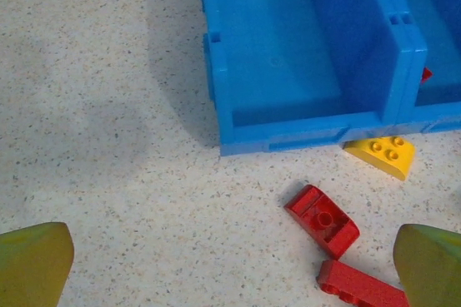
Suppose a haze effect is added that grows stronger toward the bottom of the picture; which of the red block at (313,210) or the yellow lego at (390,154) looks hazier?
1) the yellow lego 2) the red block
2
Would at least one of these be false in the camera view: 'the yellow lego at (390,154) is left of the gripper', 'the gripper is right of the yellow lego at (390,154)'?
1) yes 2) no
1
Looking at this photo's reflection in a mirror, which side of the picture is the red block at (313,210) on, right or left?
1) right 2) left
2
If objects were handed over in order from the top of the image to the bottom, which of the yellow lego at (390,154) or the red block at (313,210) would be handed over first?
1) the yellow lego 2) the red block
1
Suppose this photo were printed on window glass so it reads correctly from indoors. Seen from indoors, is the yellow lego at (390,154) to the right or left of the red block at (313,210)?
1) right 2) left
1
